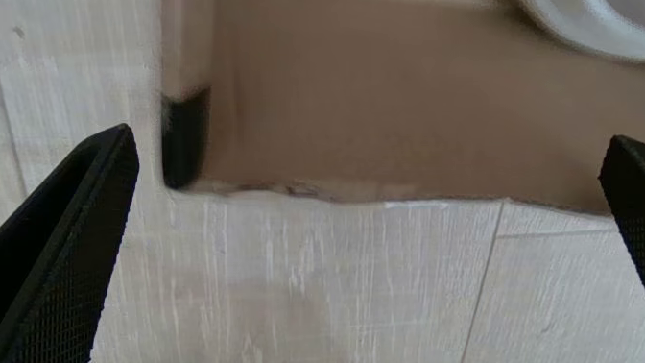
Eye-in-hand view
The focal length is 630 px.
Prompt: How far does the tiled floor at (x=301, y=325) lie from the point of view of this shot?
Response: 291 millimetres.

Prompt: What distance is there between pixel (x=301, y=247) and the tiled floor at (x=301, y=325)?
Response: 47 millimetres.

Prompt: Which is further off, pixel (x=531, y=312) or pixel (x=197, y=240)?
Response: Pixel (x=531, y=312).

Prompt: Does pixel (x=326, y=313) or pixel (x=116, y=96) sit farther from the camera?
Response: Pixel (x=326, y=313).

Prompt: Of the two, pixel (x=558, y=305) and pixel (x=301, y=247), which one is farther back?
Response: Pixel (x=558, y=305).

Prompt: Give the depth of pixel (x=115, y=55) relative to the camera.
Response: 204 millimetres.

